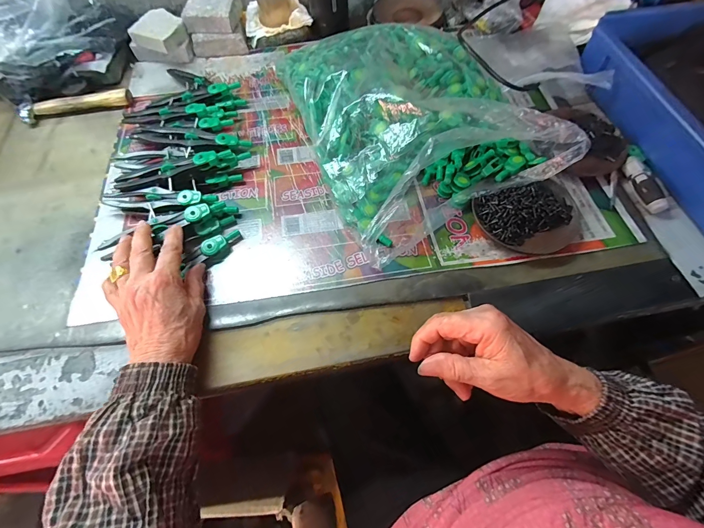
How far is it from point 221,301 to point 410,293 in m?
0.20

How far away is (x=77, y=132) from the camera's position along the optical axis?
48.4 centimetres

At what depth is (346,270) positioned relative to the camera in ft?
1.18

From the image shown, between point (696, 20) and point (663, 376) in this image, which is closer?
point (696, 20)

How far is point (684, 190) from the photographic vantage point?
381mm

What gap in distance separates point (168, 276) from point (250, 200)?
15.1 cm

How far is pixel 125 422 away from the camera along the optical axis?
238mm

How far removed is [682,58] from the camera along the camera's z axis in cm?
51.9

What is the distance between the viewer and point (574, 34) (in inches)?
21.51

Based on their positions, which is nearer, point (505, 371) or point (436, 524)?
point (505, 371)

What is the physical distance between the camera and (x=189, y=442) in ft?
0.84

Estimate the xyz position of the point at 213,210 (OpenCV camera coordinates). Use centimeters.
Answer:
(-15.9, -6.2, 37.4)

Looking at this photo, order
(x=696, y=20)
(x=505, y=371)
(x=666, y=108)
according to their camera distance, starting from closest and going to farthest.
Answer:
(x=505, y=371) → (x=666, y=108) → (x=696, y=20)

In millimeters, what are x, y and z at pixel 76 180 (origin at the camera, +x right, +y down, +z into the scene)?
(-367, -111, 435)

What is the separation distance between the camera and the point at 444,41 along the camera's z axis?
449 mm

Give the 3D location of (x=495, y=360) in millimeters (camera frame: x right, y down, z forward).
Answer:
(112, 75, 255)

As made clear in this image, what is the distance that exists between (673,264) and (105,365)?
60.1cm

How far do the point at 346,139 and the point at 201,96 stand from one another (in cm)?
25.2

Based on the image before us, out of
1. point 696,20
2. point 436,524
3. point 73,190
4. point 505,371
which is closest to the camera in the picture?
point 505,371

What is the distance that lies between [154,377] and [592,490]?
1.280 ft

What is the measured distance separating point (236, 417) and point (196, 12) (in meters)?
0.86

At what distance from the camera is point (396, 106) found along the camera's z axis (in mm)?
358

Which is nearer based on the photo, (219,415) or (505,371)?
(505,371)
